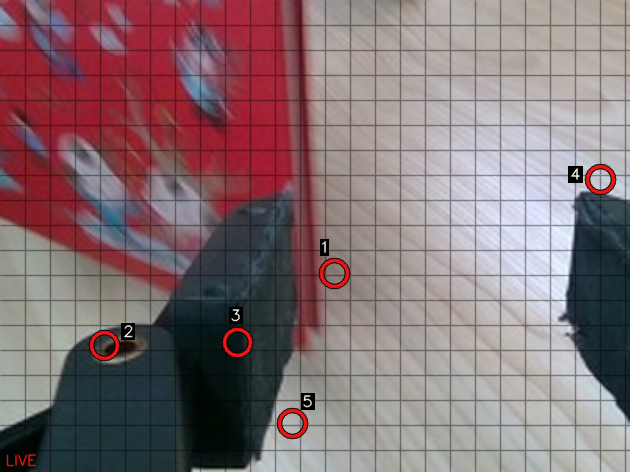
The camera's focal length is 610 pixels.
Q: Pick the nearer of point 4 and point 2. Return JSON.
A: {"estimate": "point 2"}
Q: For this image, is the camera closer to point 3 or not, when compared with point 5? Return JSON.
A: {"estimate": true}
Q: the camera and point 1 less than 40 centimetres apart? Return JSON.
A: {"estimate": true}
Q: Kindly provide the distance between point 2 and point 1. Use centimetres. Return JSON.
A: {"estimate_cm": 20.7}
